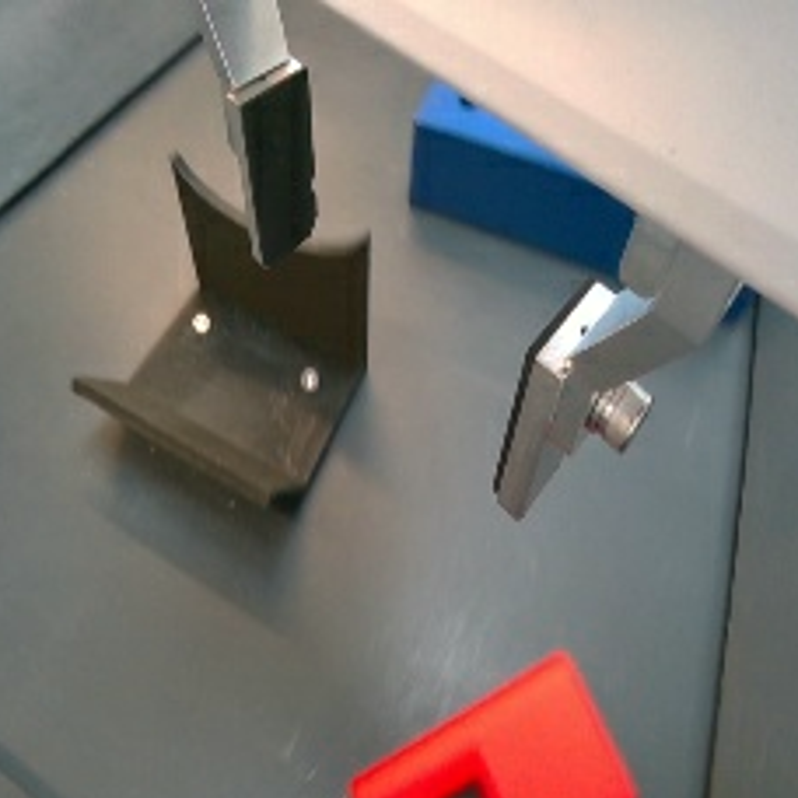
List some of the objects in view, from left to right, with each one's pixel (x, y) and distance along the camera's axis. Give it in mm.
black bracket: [257, 376]; 317 mm
blue block: [470, 166]; 365 mm

